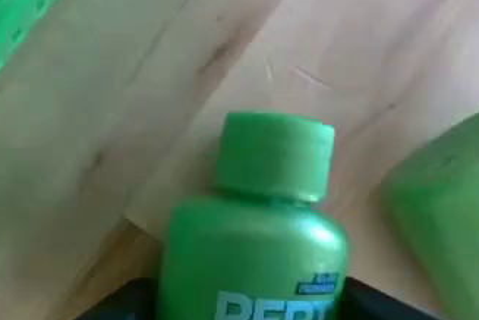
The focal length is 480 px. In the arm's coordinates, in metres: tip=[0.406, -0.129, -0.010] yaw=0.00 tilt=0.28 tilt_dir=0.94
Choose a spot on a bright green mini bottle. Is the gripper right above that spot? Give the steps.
Bright green mini bottle: pixel (260, 301)
Where the gripper would land: (248, 293)
Error right in the image ~ -0.005 m, after correcting for the viewing angle (in raw pixels, the point is right of the landing spot)
Error up in the image ~ 0.006 m
Image right, in the arm's axes = (cos(yaw), sin(yaw)) = (cos(0.00), sin(0.00)) = (1.000, 0.000)
Image up, in the arm's axes = (-sin(yaw), cos(yaw)) = (0.000, 1.000)
Move = error right * image right + error up * image up = -0.005 * (1.000, 0.000) + 0.006 * (0.000, 1.000) = (-0.005, 0.006) m
Goal = tip + move = (0.406, -0.129) + (-0.005, 0.006) = (0.401, -0.123) m
Length of the move = sqrt((-0.005)**2 + 0.006**2) = 0.008 m
Lined up (within 0.02 m)? 0.008 < 0.02, so yes
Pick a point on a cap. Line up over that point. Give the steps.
Cap: pixel (277, 154)
Where the gripper would land: (248, 293)
Error right in the image ~ -0.001 m
Error up in the image ~ 0.032 m
Image right, in the arm's axes = (cos(yaw), sin(yaw)) = (cos(0.00), sin(0.00)) = (1.000, 0.000)
Image up, in the arm's axes = (-sin(yaw), cos(yaw)) = (0.000, 1.000)
Move = error right * image right + error up * image up = -0.001 * (1.000, 0.000) + 0.032 * (0.000, 1.000) = (-0.001, 0.032) m
Goal = tip + move = (0.406, -0.129) + (-0.001, 0.032) = (0.405, -0.097) m
Length of the move = sqrt((-0.001)**2 + 0.032**2) = 0.032 m
Lined up before the move (within 0.02 m)? 0.032 >= 0.02, so no
